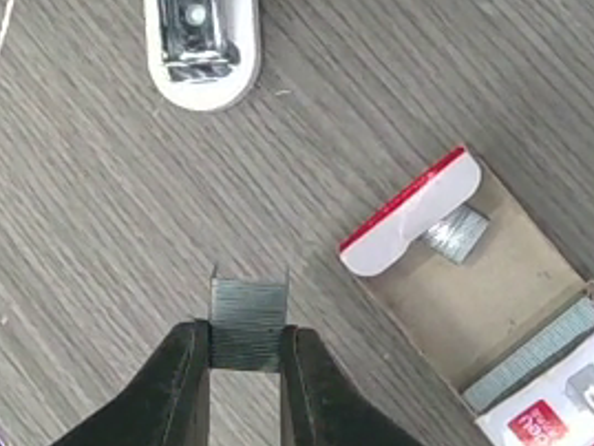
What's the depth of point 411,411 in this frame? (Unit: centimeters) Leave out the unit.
21.3
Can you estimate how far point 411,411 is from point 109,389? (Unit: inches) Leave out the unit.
3.2
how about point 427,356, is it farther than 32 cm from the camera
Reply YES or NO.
NO
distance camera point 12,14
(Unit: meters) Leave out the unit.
0.233
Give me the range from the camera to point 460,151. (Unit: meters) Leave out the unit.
0.197
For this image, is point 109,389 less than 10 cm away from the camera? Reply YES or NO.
NO
